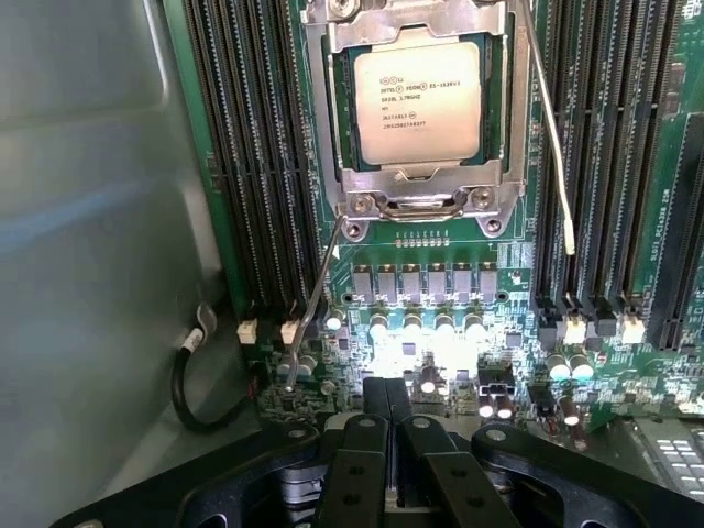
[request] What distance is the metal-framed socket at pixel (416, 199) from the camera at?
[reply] 0.166 m
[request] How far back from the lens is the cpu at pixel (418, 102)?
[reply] 0.151 m
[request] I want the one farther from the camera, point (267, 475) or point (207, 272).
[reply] Point (207, 272)
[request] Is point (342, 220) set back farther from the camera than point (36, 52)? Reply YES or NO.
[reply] YES
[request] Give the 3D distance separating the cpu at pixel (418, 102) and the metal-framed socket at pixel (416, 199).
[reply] 0.035 m
